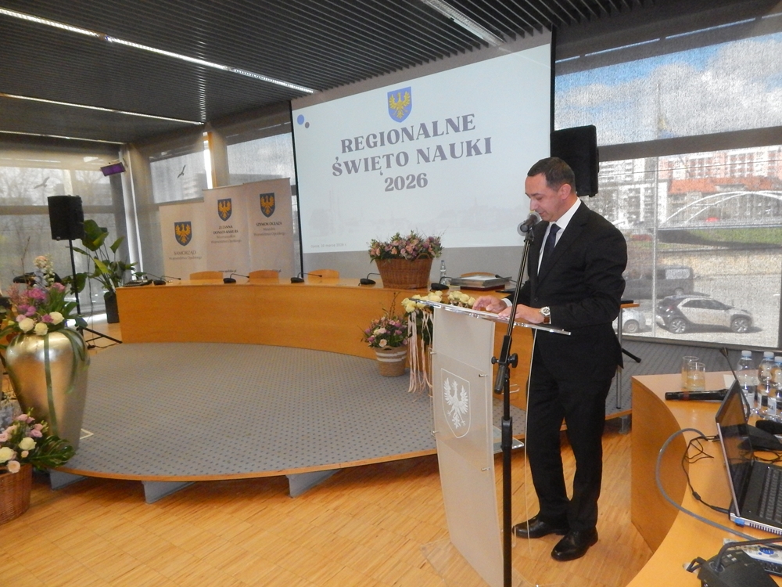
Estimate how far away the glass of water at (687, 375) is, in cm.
229.9
